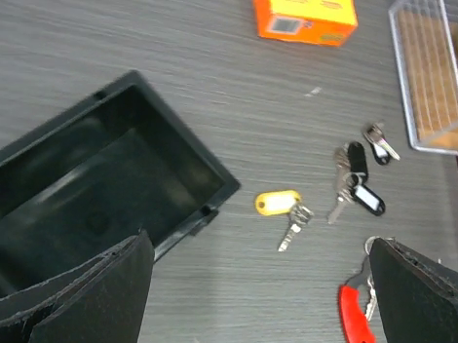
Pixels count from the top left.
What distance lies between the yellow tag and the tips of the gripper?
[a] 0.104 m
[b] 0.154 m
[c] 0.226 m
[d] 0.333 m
[c]
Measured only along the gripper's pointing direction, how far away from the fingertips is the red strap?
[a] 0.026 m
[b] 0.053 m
[b]
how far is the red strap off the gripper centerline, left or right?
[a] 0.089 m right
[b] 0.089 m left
[a]
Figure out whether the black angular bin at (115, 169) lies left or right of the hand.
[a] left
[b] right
[a]
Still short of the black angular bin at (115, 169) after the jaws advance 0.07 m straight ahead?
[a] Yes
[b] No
[a]
